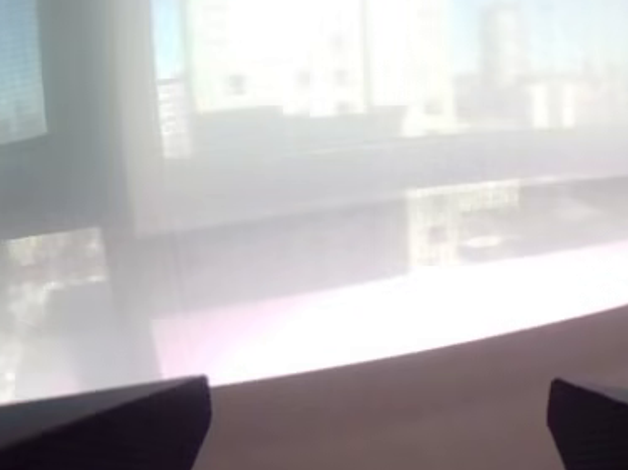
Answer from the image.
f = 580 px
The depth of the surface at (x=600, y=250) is 74.6 cm.
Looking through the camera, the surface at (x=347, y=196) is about 66.7 cm away.
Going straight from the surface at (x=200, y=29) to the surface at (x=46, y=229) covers 28.2 cm.
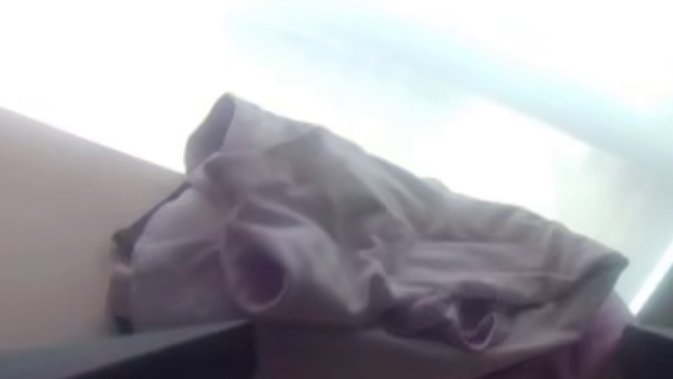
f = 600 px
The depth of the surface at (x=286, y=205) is 30.3 cm.
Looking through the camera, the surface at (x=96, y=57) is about 62.5 cm away.
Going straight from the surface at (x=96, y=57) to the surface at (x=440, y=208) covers 43.5 cm.
